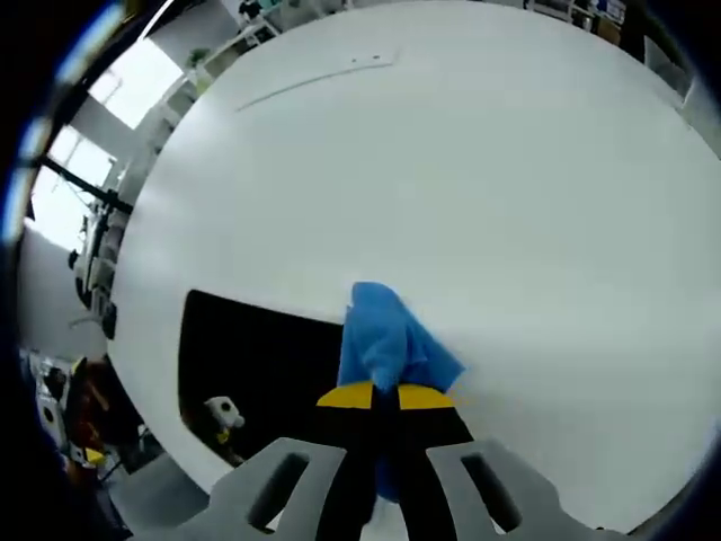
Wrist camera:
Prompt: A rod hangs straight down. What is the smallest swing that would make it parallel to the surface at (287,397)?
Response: 90°

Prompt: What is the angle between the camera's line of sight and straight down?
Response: 24°

